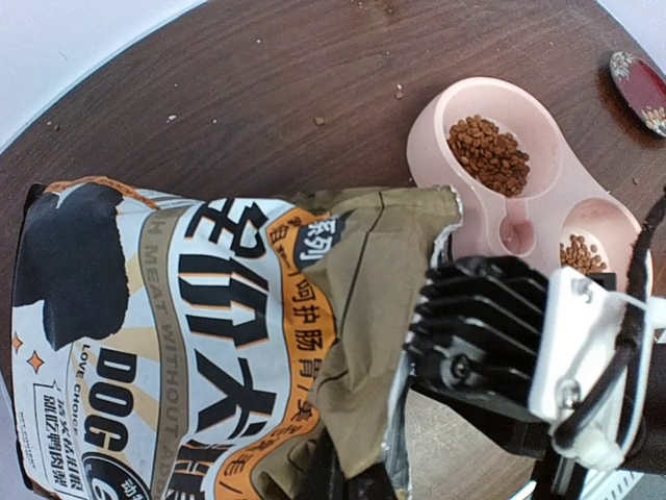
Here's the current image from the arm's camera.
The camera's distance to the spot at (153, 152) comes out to 328 mm.
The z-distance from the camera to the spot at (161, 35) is 363 mm.
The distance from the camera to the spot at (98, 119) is 338 mm.
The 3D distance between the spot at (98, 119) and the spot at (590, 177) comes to 554 mm.
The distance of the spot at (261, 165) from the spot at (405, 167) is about 138 mm.
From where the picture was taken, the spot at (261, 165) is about 324 mm away.
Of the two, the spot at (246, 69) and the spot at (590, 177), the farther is the spot at (246, 69).
